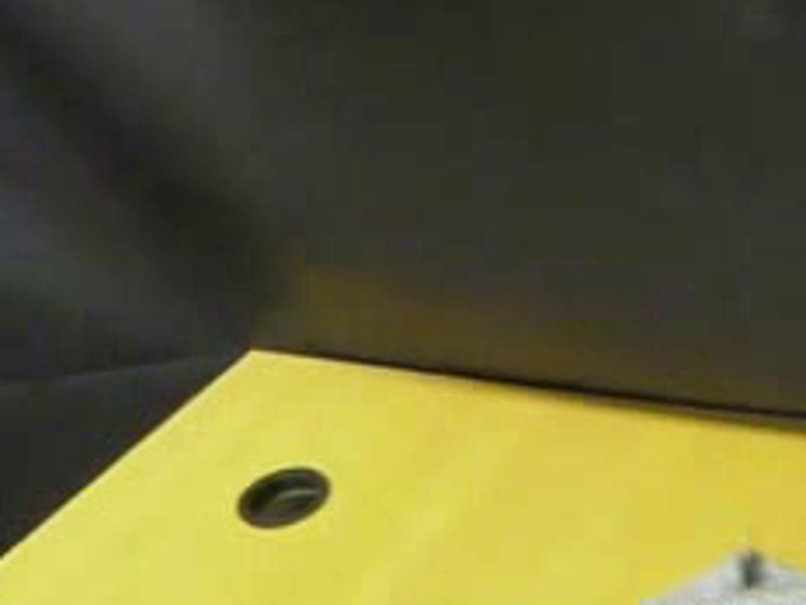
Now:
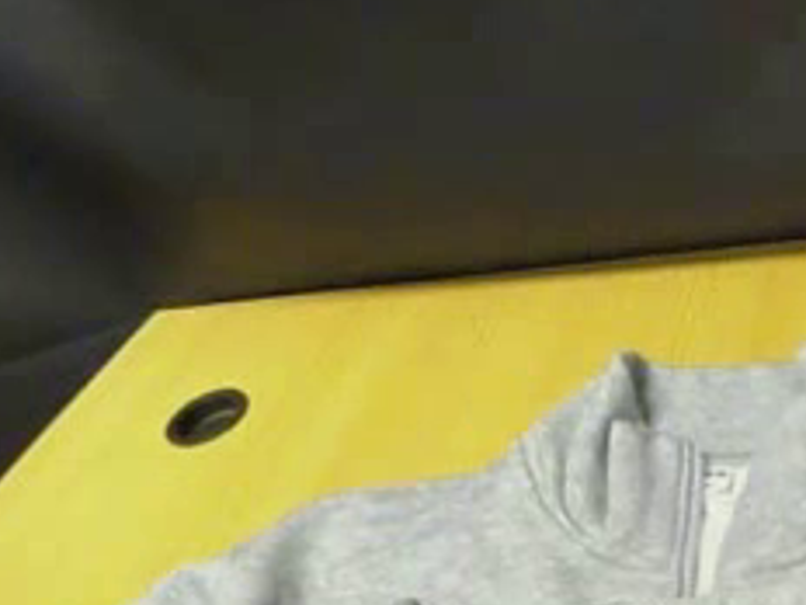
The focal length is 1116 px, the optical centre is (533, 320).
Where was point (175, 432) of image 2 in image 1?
[247, 506]
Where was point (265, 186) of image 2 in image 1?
[394, 261]
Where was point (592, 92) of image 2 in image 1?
[768, 239]
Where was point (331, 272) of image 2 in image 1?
[446, 361]
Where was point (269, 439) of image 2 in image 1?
[344, 540]
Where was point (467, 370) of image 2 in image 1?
[567, 510]
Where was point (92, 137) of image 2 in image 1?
[218, 171]
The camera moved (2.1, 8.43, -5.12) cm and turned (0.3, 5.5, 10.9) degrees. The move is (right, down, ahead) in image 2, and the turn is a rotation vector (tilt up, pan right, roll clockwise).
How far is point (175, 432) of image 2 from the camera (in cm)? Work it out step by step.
Match in image 1: (247, 506)
Lens distortion: too large to triangulate
Estimated depth ≈ 66.9 cm
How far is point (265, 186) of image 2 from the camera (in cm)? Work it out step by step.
Match in image 1: (394, 261)
Lens distortion: too large to triangulate
Estimated depth ≈ 69.8 cm
